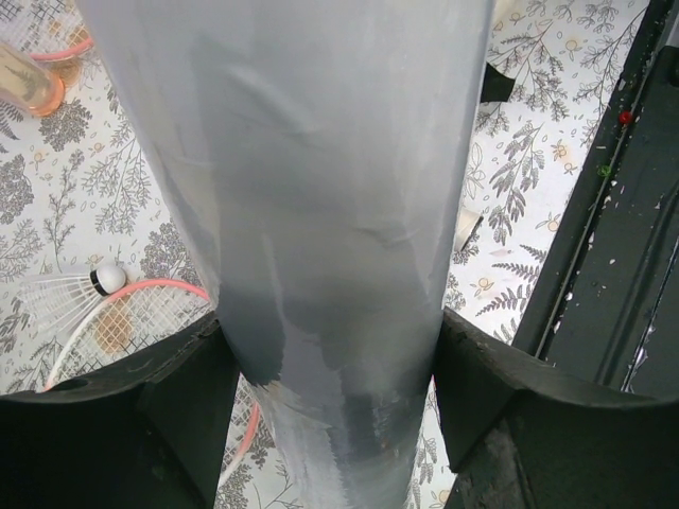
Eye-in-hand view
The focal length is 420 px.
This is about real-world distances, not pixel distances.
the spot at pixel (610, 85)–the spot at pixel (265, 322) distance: 386 millimetres
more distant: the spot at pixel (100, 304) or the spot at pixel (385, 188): the spot at pixel (100, 304)
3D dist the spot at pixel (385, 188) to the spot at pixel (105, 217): 424 millimetres
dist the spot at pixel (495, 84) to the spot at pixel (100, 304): 406 millimetres
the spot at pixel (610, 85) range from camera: 344 millimetres
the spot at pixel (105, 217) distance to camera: 413 millimetres
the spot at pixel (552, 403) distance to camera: 62 millimetres
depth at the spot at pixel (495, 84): 341 millimetres
